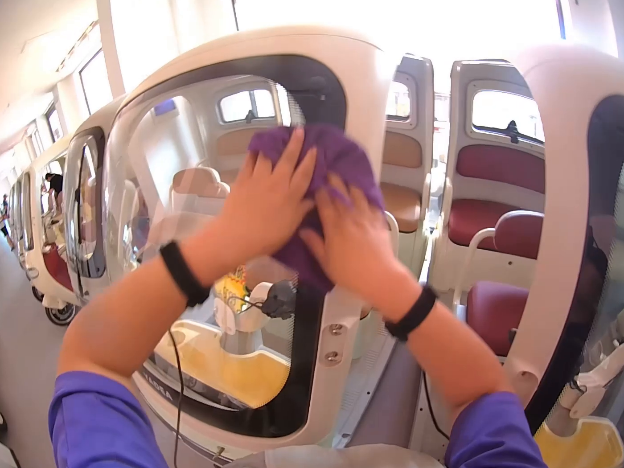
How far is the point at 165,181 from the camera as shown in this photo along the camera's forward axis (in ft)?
7.144

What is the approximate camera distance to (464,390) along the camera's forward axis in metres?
0.246

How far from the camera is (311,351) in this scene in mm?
394

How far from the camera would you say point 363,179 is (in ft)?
1.105

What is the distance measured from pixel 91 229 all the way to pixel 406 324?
1.408 metres

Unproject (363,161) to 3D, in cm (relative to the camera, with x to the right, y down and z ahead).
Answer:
(6.4, -9.0, 33.0)

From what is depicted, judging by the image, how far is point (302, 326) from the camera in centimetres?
38.6

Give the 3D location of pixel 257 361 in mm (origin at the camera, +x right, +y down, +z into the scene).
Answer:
(-151, 353, 693)

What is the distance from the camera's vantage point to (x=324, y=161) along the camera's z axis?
32.3 cm

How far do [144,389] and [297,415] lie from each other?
0.478 metres

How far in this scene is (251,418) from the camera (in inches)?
25.29

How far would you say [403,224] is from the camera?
56.40 inches

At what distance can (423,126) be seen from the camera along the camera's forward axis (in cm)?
141.6

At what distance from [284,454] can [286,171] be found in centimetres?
33.7

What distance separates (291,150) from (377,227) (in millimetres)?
137

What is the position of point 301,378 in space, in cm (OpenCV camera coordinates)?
(-1.7, 23.6, 40.4)
